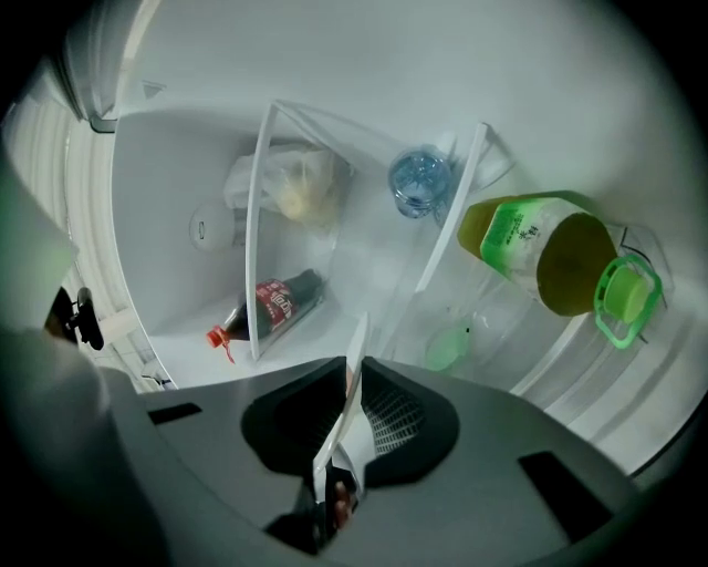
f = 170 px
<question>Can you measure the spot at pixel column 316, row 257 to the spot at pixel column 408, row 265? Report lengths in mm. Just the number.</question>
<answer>257</answer>
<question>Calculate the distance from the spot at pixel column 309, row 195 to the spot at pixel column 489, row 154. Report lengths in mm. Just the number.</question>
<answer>261</answer>
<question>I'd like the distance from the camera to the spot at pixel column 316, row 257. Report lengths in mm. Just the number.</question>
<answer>478</answer>
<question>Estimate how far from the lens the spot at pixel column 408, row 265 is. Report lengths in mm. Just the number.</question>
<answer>404</answer>
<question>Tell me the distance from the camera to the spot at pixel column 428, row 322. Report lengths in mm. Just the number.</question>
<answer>436</answer>
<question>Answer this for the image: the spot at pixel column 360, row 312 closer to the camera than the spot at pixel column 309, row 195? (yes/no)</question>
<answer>No</answer>
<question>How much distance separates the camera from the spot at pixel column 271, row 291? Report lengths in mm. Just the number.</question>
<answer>324</answer>
